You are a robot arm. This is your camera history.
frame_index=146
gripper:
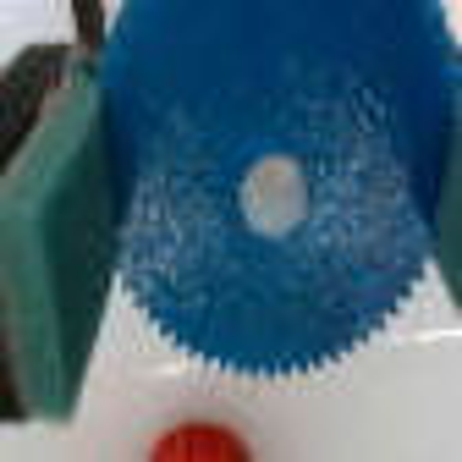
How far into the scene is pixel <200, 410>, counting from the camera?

Around 0.368 meters.

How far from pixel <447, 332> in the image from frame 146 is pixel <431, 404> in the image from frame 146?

Around 0.077 meters.

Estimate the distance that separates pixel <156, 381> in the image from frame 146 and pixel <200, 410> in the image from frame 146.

Around 0.049 meters.

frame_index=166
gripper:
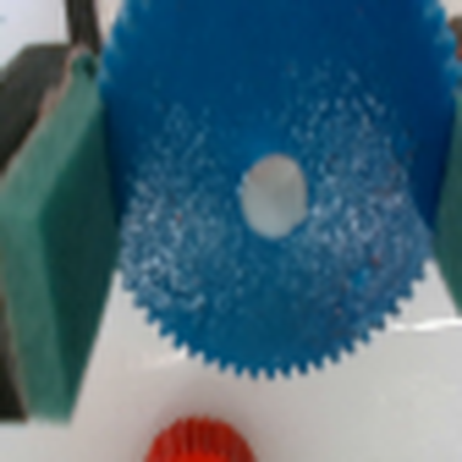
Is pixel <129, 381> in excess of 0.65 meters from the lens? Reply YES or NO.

NO.

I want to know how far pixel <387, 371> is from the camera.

Around 0.356 meters.

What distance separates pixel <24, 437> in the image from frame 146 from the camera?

Around 0.386 meters.

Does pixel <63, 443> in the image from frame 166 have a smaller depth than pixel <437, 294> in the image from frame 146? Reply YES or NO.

NO.

